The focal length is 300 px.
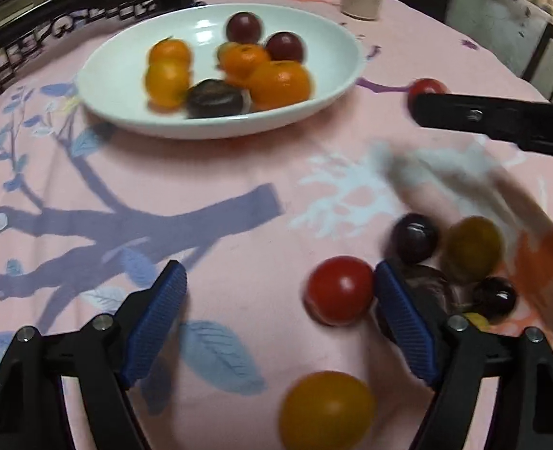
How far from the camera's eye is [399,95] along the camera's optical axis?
0.239 meters

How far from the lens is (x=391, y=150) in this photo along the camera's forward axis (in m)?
0.198

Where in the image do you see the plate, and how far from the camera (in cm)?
(106, 73), 21.1 cm

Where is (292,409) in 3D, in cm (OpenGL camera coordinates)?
(0.5, -6.6, -8.9)

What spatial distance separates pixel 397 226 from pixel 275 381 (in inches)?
3.73

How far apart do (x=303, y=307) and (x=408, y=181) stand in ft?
0.366

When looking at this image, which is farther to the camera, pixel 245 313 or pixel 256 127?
pixel 256 127

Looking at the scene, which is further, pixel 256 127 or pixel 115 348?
pixel 256 127

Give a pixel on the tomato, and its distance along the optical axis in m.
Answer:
(426, 88), 0.137 m

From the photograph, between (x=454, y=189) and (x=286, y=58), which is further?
(x=286, y=58)

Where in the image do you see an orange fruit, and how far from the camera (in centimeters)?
(327,416), 8.5 centimeters

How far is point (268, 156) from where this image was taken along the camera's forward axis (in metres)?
0.186

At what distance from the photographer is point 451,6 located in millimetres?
1043

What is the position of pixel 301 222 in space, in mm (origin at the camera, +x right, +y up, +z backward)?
(14, 1, -162)

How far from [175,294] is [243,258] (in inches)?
1.89

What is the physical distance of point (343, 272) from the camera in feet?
0.399

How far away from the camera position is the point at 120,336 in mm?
74

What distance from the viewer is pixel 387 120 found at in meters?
0.216

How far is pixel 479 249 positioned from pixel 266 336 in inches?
4.45

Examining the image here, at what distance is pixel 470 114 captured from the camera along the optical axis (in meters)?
0.107
